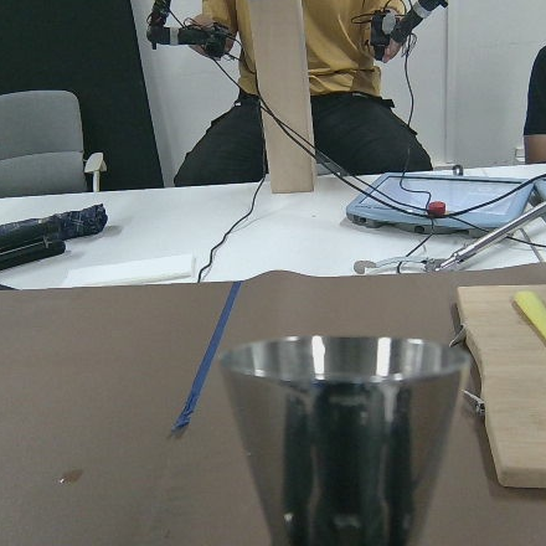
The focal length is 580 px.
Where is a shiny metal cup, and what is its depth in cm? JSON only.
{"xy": [344, 462], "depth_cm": 19.9}
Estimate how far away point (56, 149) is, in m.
2.339
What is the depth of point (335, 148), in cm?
152.3
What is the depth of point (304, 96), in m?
1.182
